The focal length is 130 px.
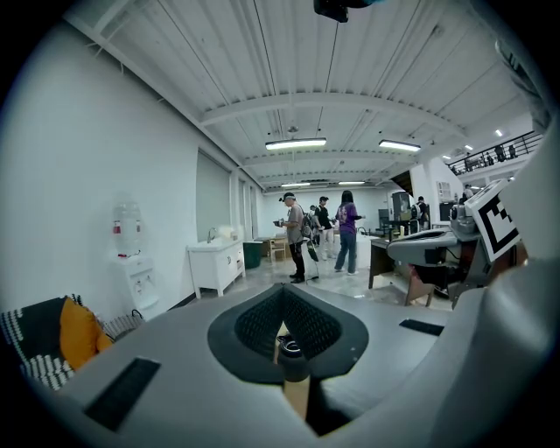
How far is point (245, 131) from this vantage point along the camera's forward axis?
7.505 feet

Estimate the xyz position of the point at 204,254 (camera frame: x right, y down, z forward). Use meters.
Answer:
(-1.039, 0.441, 1.641)

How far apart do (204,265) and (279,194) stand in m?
3.895

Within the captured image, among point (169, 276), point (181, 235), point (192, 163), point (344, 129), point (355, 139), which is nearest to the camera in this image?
point (169, 276)

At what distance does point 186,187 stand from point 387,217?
6678 millimetres

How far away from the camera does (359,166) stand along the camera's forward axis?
164.91 inches

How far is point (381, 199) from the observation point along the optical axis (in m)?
4.804

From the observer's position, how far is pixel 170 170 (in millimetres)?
1361

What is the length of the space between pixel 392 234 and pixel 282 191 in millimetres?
4154

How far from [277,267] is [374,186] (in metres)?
5.026

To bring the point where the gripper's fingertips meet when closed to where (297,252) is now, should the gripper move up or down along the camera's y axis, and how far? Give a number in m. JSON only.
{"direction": "down", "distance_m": 0.460}

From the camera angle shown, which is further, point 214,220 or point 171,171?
point 214,220

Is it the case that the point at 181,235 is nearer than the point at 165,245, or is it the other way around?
the point at 165,245

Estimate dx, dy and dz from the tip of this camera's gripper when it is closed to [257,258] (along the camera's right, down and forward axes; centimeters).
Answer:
(-55.0, 82.3, 296.7)

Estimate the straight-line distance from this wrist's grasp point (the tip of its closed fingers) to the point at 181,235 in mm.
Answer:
1997

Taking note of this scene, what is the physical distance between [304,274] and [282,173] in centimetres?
368.6

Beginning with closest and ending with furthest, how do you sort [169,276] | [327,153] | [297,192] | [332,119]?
[169,276] → [332,119] → [327,153] → [297,192]

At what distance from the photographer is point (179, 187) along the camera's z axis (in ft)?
5.085

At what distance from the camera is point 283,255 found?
11.872ft

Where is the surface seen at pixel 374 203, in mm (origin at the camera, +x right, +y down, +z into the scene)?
(3919, -779, 4842)

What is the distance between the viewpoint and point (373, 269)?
1.654 m

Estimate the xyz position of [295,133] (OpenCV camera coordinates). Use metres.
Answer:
(0.253, -1.501, 1.987)

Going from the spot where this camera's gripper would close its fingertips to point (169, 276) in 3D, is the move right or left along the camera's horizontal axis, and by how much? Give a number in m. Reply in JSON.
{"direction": "left", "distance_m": 1.372}

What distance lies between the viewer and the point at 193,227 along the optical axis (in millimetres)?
1827

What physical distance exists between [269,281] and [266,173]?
3761 mm

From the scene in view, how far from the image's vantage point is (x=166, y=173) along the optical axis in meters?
1.310

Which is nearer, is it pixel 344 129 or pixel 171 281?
pixel 171 281
